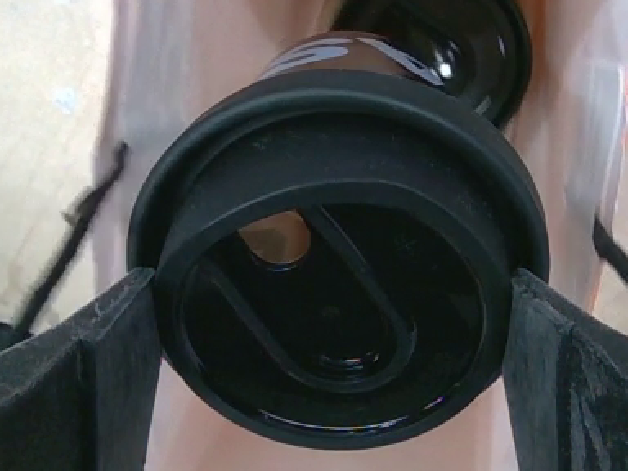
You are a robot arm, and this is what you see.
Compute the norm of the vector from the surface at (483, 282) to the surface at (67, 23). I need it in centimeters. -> 40.7 centimeters
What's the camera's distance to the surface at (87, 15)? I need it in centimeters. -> 45.4 centimeters
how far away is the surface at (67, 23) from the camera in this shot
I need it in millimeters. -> 460 millimeters
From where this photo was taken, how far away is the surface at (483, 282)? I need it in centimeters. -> 13.0 centimeters
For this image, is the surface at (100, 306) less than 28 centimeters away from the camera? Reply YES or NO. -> YES
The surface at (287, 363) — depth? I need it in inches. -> 5.7 inches
